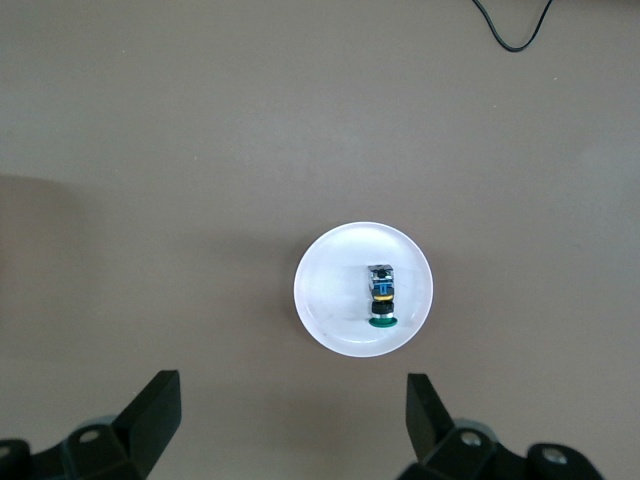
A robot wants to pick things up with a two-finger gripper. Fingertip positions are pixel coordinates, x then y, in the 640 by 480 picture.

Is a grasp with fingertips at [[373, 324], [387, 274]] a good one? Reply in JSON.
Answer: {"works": false, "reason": "finger_hits_object"}

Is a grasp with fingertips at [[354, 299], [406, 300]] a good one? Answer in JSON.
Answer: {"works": true}

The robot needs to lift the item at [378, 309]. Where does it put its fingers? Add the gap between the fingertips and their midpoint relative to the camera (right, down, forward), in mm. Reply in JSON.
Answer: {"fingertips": [[362, 293], [398, 293]], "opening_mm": 48, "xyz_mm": [78, 70, 525]}

